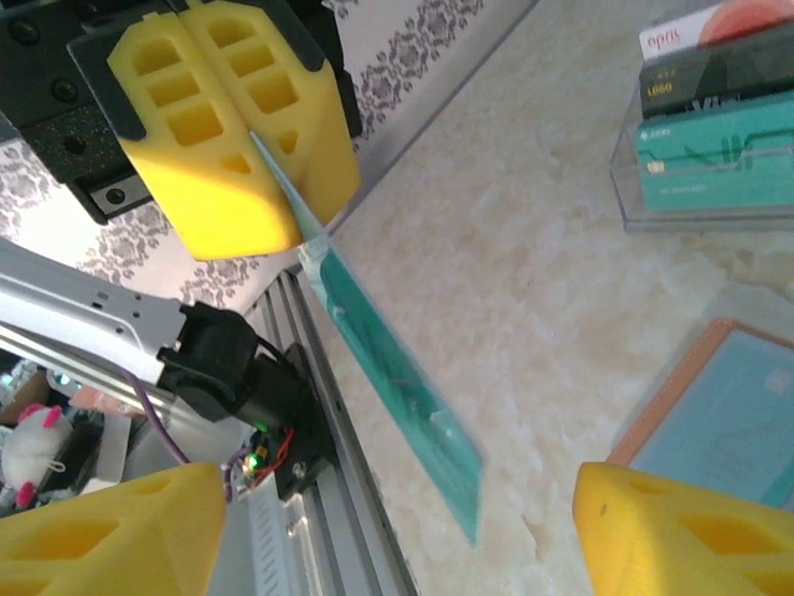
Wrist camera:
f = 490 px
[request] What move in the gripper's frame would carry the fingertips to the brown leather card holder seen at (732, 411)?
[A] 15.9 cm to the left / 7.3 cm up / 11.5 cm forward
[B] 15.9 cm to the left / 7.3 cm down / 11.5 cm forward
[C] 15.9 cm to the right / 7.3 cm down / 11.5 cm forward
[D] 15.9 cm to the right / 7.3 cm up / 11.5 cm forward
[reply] C
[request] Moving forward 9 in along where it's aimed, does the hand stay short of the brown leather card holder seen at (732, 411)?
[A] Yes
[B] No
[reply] B
